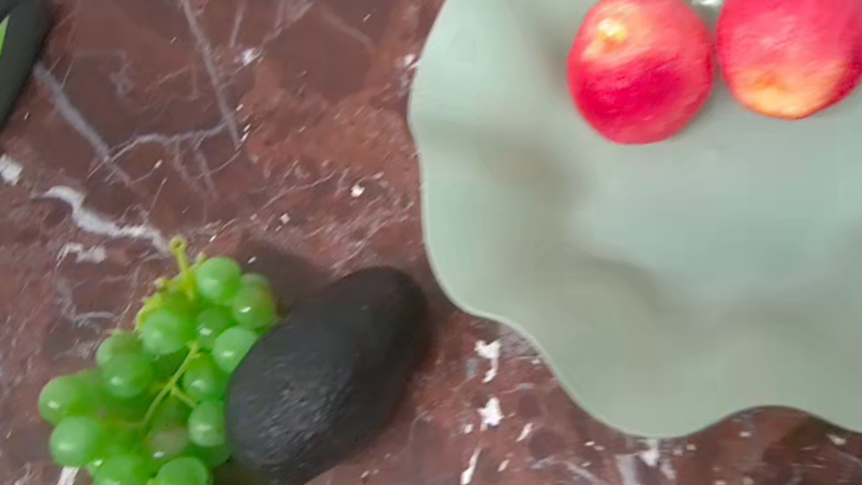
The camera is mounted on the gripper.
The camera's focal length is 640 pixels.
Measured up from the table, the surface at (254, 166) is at 0.000 metres.
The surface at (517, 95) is 0.033 metres above the table.
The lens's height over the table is 0.258 metres.
